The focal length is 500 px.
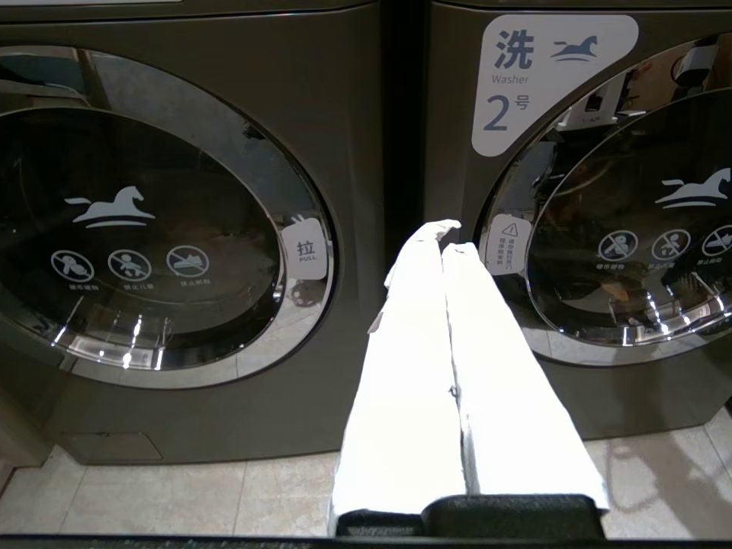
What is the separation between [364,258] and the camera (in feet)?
2.369

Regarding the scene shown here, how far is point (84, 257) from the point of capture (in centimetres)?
68.0

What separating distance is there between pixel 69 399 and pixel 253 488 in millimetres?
399

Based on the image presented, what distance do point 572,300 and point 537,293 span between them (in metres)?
0.066

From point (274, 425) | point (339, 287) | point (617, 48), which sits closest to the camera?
point (617, 48)

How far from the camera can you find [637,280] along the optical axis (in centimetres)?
73.4

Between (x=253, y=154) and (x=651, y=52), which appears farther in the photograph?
(x=253, y=154)

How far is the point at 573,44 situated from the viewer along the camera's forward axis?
1.574 ft

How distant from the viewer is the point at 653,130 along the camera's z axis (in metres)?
0.558

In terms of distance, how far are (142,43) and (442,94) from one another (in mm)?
300

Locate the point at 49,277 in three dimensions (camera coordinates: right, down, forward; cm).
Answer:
(-43.9, 0.5, 70.5)

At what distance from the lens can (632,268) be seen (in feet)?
2.347

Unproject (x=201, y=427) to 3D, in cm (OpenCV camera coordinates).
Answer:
(-32.8, 30.2, 99.2)

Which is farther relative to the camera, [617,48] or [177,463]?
[177,463]

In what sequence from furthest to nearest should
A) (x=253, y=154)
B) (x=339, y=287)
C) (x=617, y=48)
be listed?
1. (x=339, y=287)
2. (x=253, y=154)
3. (x=617, y=48)

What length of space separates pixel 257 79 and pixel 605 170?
1.369ft

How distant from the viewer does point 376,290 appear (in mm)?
767

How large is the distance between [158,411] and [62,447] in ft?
0.962

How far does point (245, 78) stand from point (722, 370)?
0.972 m

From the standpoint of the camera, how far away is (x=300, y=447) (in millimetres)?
1068

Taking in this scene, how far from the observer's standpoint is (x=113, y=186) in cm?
60.9

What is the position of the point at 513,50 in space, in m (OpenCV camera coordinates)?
(0.144, -0.222, 0.488)

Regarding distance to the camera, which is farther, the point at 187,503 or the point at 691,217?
the point at 187,503
